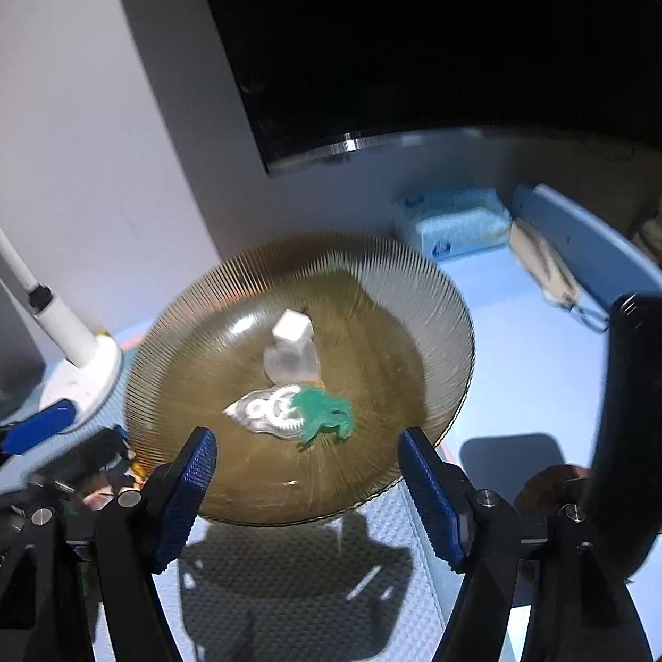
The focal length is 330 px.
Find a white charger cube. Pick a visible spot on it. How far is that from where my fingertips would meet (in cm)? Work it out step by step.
Where the fingertips would meet: at (305, 436), depth: about 12.9 cm
White charger cube: at (293, 329), depth: about 30.2 cm
Ahead = object depth - fingertip depth = 30.2 - 12.9 = 17.3 cm
Right of the fingertips: about -1.0 cm
Down from the fingertips: about -5.2 cm
Distance = sqrt(ahead^2 + right^2 + down^2) = sqrt(17.3^2 + (-1.0)^2 + (-5.2)^2) = 18.1 cm
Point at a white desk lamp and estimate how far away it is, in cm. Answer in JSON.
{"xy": [86, 377], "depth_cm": 36.4}
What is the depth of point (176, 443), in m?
0.242
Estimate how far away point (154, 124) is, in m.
0.275
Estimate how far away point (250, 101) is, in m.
0.206
